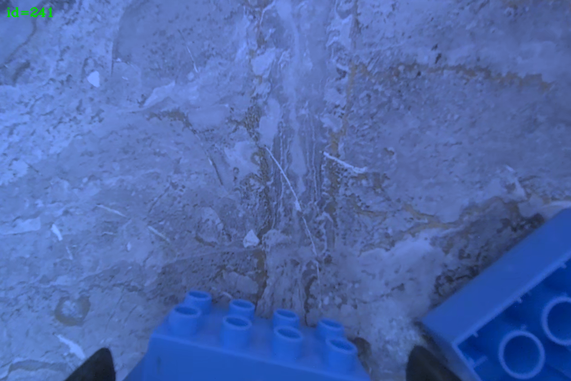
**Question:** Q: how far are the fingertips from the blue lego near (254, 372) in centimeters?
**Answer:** 0.7 cm

